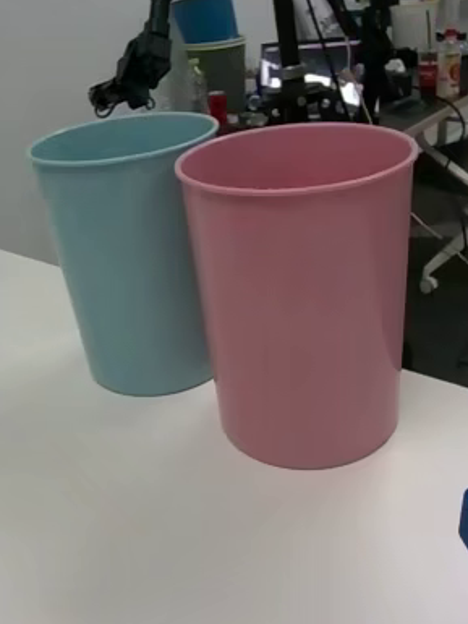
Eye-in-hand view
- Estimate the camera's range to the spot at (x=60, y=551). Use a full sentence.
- The spot at (x=60, y=551) is at a depth of 43.1 centimeters.
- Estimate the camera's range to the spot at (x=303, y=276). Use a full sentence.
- The spot at (x=303, y=276) is at a depth of 39.7 centimeters.
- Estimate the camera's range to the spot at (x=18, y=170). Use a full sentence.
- The spot at (x=18, y=170) is at a depth of 175.3 centimeters.
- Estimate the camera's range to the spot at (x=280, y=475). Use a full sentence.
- The spot at (x=280, y=475) is at a depth of 47.8 centimeters.
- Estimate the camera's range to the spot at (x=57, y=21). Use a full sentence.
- The spot at (x=57, y=21) is at a depth of 174.8 centimeters.
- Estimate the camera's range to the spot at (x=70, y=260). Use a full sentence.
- The spot at (x=70, y=260) is at a depth of 53.7 centimeters.
